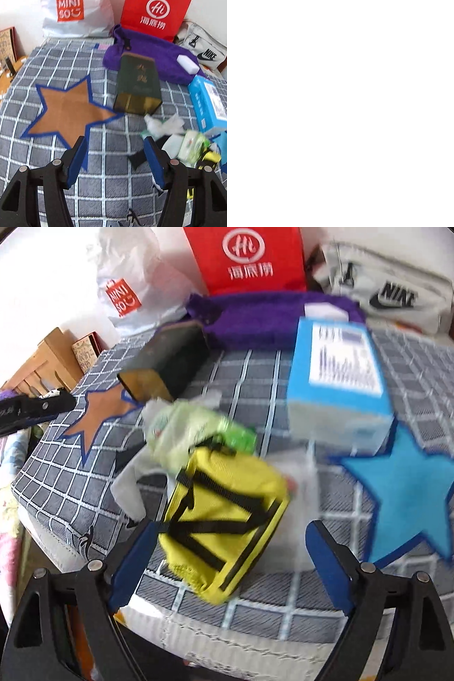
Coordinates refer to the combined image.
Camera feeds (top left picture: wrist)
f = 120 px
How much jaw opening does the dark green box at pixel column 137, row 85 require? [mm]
around 80 mm

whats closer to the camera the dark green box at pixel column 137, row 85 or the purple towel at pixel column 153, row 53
the dark green box

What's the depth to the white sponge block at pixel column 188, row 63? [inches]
around 13.9 in

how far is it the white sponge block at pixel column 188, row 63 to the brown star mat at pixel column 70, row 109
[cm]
around 40.3 cm

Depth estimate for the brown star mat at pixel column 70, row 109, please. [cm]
around 21.9 cm

